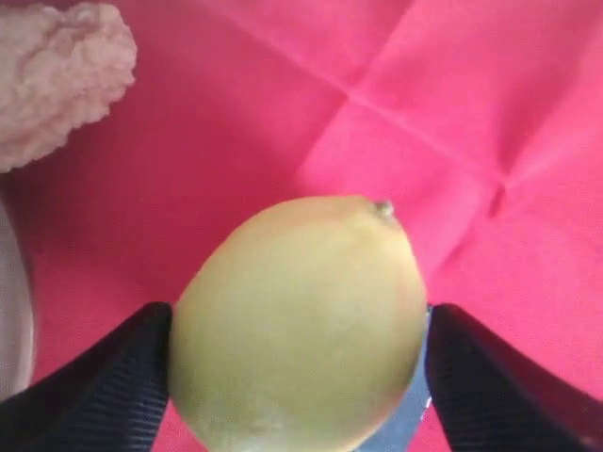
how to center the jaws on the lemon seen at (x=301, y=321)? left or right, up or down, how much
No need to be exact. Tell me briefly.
0cm to the left and 2cm up in the tool frame.

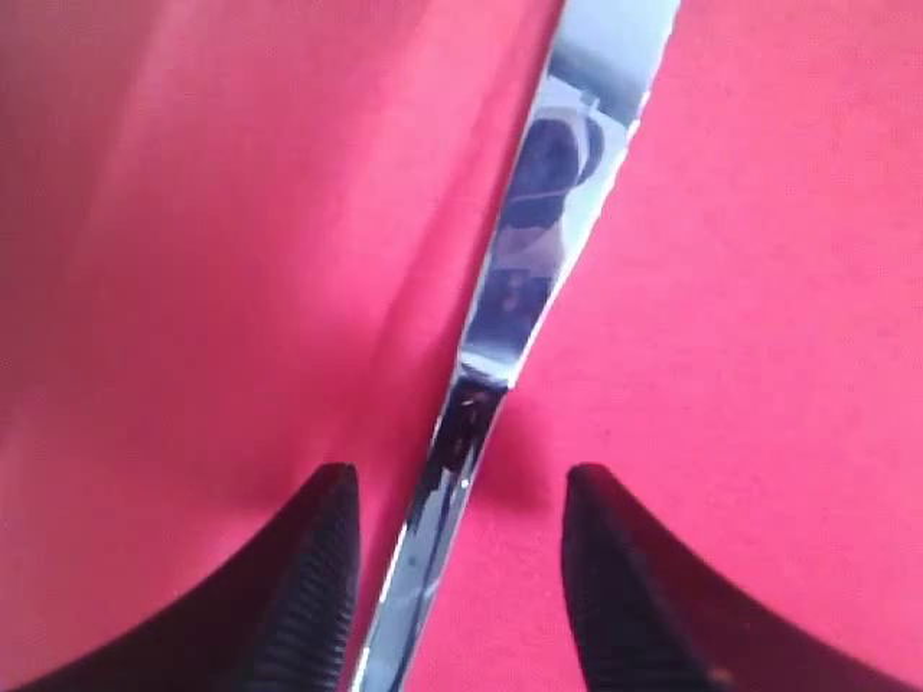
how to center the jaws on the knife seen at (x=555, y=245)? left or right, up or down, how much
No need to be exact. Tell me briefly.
2cm to the right and 4cm up in the tool frame.

